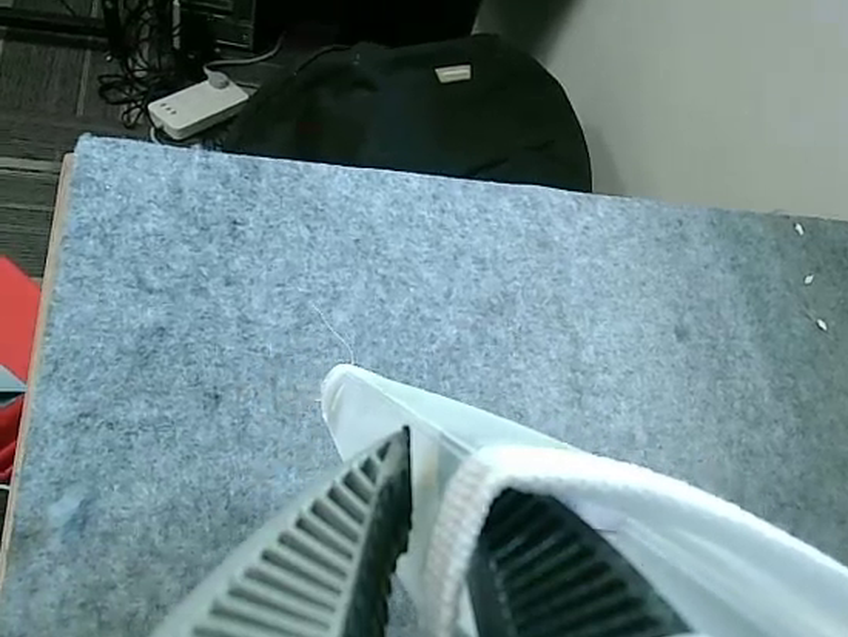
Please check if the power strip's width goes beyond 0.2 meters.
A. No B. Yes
A

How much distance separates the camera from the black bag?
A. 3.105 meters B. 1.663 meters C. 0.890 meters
C

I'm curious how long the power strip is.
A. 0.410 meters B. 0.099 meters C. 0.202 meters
C

